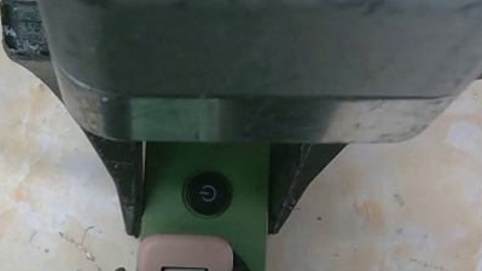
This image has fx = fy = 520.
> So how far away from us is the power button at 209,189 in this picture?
185 millimeters.
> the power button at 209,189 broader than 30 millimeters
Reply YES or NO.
NO.
